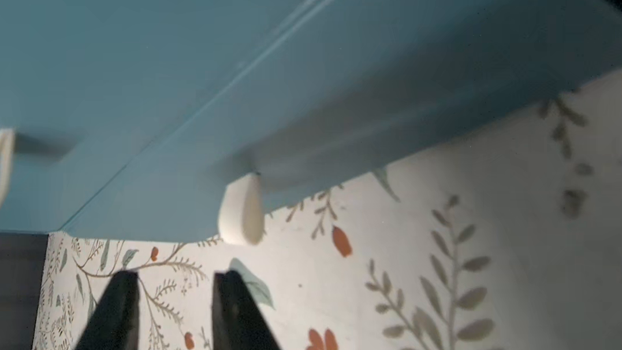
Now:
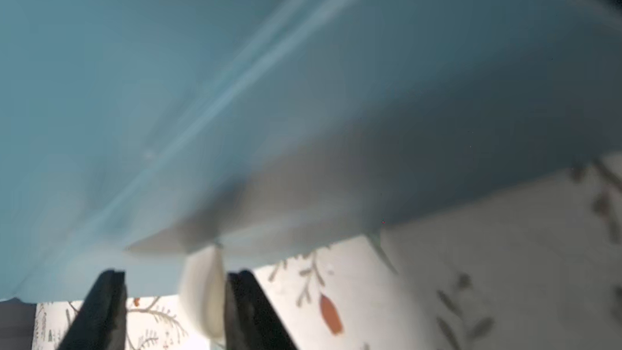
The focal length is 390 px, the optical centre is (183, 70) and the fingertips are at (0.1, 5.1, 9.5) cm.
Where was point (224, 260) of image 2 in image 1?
[260, 187]
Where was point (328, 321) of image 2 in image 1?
[339, 247]
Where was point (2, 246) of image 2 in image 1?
[99, 152]
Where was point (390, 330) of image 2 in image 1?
[392, 245]
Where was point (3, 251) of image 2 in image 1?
[96, 159]
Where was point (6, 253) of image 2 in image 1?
[97, 161]
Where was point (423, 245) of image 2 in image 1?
[422, 175]
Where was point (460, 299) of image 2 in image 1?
[450, 214]
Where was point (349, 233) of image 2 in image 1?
[361, 170]
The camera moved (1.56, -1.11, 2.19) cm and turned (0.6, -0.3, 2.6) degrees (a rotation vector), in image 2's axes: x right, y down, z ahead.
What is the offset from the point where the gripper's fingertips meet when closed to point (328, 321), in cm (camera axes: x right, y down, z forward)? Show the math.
In image 1: (339, 247)
Lens distortion: small
With the camera's turn undone = (339, 247) rotated by (-0.6, 0.3, -2.6) degrees = (350, 245)
Disparity in y = 245 − 321 = -76 px
Pixels from centre = 245 − 70 = 175 px
Depth = (focal length × move down − pixels from centre × move ahead) / disparity = (390 × (-1.11) − 175 × 2.19) / (-76) = (-432.9 − 383.25) / (-76) = -816.15 / (-76) = 10.7 cm
Right of the camera ≈ 4.0 cm
Down from the camera ≈ 6.4 cm
From the fingertips = (right, down, depth) − fingertips = (4.0, 6.4, 10.7) − (0.1, 5.1, 9.5) = (3.9, 1.3, 1.2) cm
Would the fingertips close on that exact spot? maybe
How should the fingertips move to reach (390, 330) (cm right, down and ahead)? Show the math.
In image 1: (392, 245)
Lens distortion: small
With the camera's turn undone = (392, 245) rotated by (-0.6, 0.3, -2.6) degrees = (404, 241)
Disparity in y = 241 − 330 = -89 px
Pixels from centre = 241 − 70 = 171 px
Depth = (focal length × move down − pixels from centre × move ahead) / disparity = (390 × (-1.11) − 171 × 2.19) / (-89) = (-432.9 − 374.49) / (-89) = -807.39 / (-89) = 9.1 cm
Right of the camera ≈ 4.8 cm
Down from the camera ≈ 5.6 cm
From the fingertips = (right, down, depth) − fingertips = (4.8, 5.6, 9.1) − (0.1, 5.1, 9.5) = (4.7, 0.5, -0.4) cm
Would the fingertips close on that exact spot? maybe
